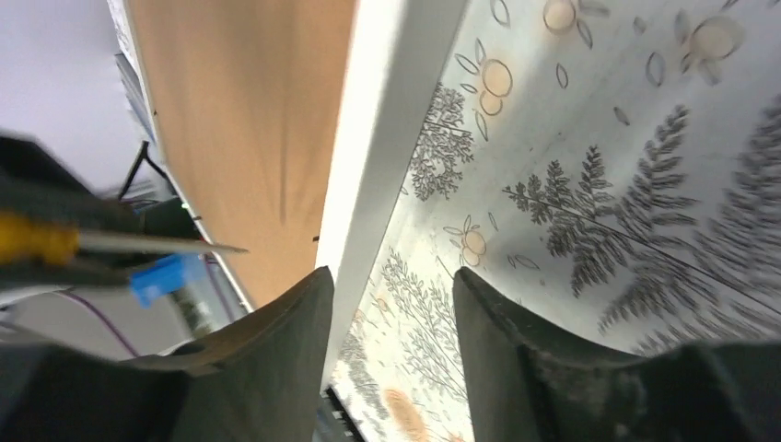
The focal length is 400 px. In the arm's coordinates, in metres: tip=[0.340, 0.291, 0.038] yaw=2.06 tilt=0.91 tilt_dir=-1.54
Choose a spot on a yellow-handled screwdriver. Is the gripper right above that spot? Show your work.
Yellow-handled screwdriver: at (44, 241)
Going straight down, the gripper lands at: (445, 246)
Gap right in the picture ≈ -0.061 m
Gap up in the picture ≈ 0.024 m
Picture right, in the arm's axes = (cos(yaw), sin(yaw)) = (cos(2.06), sin(2.06)) = (-0.470, 0.883)
Picture up, in the arm's axes = (-sin(yaw), cos(yaw)) = (-0.883, -0.470)
Move = gap right × picture right + gap up × picture up = -0.061 × (-0.470, 0.883) + 0.024 × (-0.883, -0.470) = (0.007, -0.065) m
New position = tip + move = (0.340, 0.291) + (0.007, -0.065) = (0.347, 0.226) m
Distance to move = √(0.007² + (-0.065)²) = 0.065 m
Lined up (within 0.02 m)? 0.065 ≥ 0.02, so no
